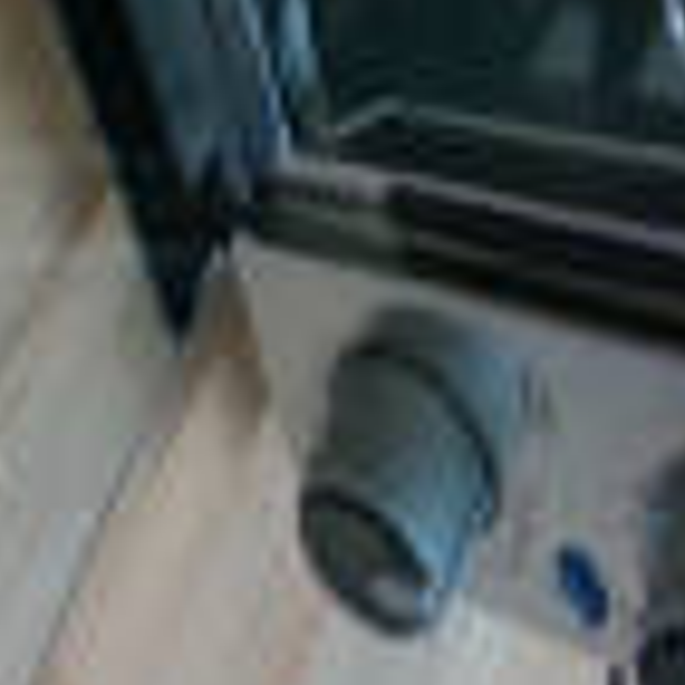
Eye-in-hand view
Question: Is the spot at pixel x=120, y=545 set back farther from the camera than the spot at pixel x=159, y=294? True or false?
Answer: True

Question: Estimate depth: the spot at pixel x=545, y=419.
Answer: 20.3 centimetres

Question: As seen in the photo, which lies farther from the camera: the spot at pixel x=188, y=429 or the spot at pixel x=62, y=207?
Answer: The spot at pixel x=188, y=429

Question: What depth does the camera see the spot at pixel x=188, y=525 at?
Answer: 26.3 centimetres

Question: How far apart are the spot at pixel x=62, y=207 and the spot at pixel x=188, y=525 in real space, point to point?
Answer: 7.5 centimetres

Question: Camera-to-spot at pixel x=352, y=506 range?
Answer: 20.7 centimetres

